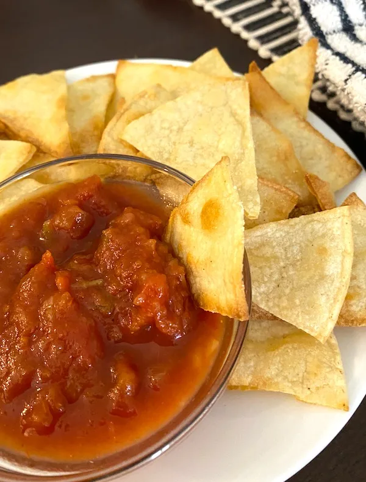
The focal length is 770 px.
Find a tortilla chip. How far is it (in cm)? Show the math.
Position in the image: (212, 242)
Edge pixels: (206, 174), (221, 313)
Apparent size = √((221 - 206)² + (313 - 174)²) = 140 px
Physical size ≈ 5.4 cm
Depth = focal length × physical size / apparent size = 770 × 5.4 / 140 = 29.7 cm
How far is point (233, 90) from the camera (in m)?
0.366
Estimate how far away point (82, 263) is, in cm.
31.5
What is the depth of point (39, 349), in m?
0.291
